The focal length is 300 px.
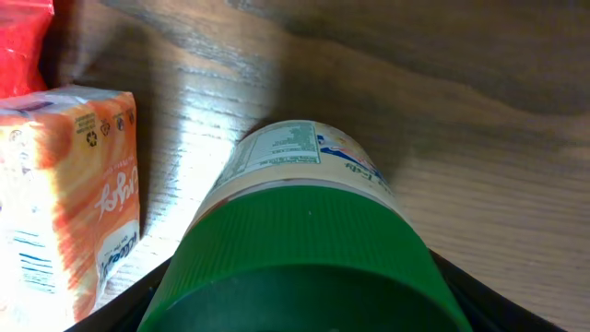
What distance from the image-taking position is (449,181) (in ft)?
0.43

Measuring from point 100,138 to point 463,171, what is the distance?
140 millimetres

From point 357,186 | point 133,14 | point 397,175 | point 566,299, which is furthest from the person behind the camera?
point 566,299

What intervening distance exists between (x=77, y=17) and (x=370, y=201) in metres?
0.12

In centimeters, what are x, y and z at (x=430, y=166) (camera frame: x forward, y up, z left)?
(12.8, -0.1, -5.9)

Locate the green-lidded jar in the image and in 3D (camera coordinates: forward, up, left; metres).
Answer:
(304, 241), at (0.057, -0.014, -0.002)

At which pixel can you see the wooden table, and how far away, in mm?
[479,138], 124 mm

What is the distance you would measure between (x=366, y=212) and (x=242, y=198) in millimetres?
29

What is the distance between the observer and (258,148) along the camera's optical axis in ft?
0.32

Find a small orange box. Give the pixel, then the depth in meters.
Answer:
[69,195], 0.084 meters

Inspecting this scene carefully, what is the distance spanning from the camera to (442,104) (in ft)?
0.39

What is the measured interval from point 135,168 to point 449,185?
0.13 meters

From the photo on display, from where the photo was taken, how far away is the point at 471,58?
11.2 centimetres

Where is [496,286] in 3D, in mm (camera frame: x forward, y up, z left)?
(153, -63, -106)

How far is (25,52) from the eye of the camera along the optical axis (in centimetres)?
9.5

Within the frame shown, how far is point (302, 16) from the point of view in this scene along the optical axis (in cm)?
10.7

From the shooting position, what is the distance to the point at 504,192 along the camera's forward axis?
0.13 meters

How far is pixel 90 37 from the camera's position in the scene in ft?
0.36

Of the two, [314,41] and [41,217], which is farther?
[314,41]

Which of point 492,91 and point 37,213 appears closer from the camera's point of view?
point 37,213
